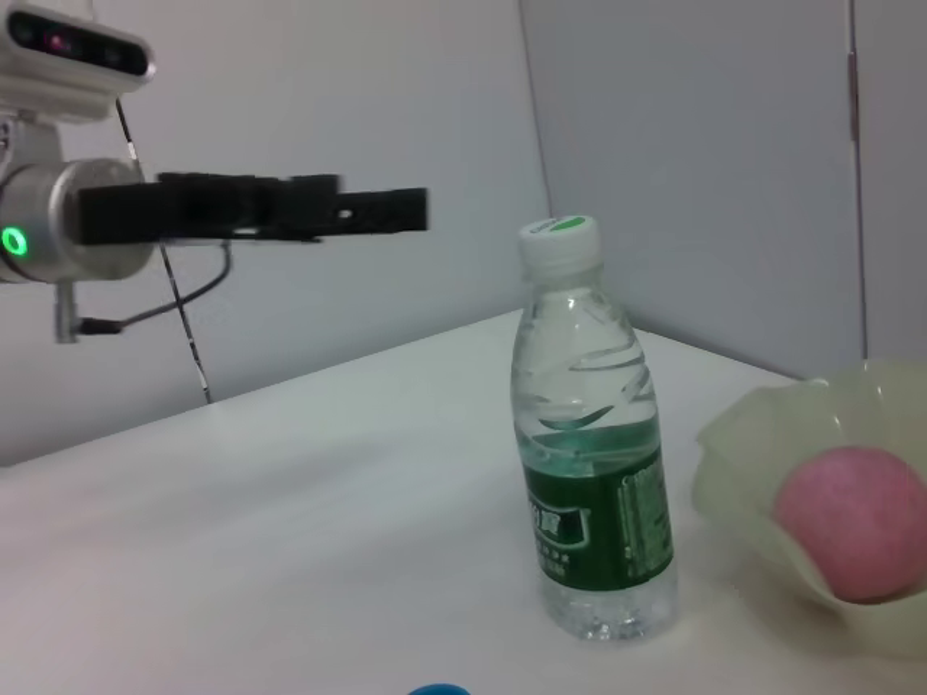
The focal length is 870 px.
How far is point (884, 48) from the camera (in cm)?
46.9
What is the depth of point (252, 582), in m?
0.472
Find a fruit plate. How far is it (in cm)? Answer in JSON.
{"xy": [874, 404], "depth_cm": 45.5}
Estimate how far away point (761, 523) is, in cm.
35.6
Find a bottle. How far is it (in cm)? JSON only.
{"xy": [584, 398], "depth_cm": 34.1}
